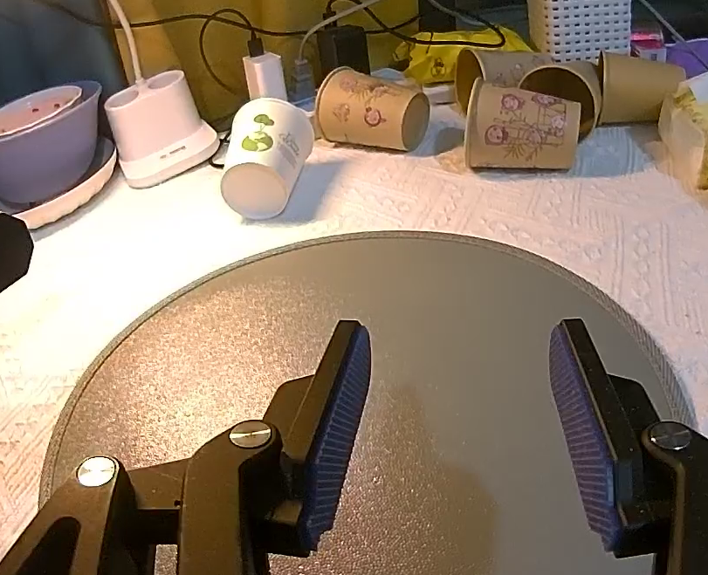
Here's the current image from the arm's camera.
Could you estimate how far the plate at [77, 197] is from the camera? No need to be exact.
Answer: ~17 in
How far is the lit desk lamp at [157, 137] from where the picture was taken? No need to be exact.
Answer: ~20 in
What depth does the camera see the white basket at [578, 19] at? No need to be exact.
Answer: ~18 in
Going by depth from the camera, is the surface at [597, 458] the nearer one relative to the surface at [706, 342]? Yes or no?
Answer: Yes
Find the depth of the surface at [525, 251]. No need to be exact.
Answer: ~13 in
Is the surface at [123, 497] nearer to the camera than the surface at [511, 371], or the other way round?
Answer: The surface at [123, 497]
